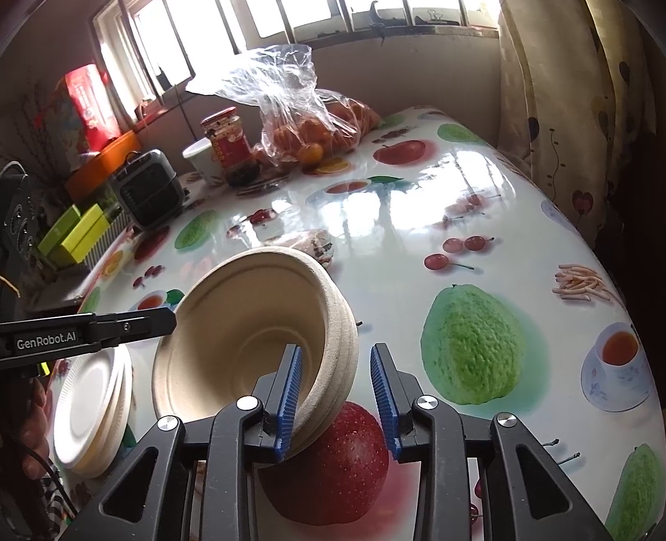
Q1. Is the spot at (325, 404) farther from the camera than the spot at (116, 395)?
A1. No.

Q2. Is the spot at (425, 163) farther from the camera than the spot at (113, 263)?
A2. No.

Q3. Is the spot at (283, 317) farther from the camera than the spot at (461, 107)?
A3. No.

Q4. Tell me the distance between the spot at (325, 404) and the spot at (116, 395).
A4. 20.8 centimetres.

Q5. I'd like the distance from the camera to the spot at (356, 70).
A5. 49.2 centimetres.

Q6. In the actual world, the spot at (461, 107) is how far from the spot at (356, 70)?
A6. 26.5 centimetres.

